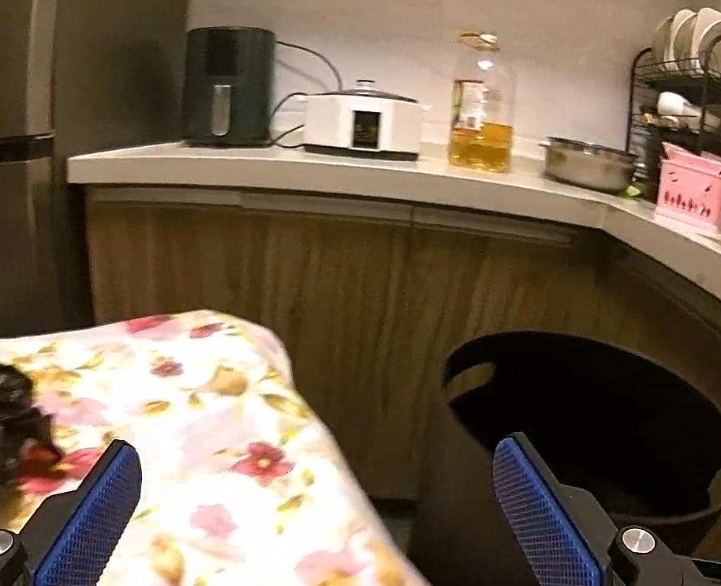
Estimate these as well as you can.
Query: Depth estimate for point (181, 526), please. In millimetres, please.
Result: 237 mm
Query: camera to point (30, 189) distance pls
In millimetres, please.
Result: 667 mm
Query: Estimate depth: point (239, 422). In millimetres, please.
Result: 350 mm
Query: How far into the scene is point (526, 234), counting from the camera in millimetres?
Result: 800 mm
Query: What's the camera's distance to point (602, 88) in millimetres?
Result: 1208 mm
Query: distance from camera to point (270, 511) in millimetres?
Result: 270 mm
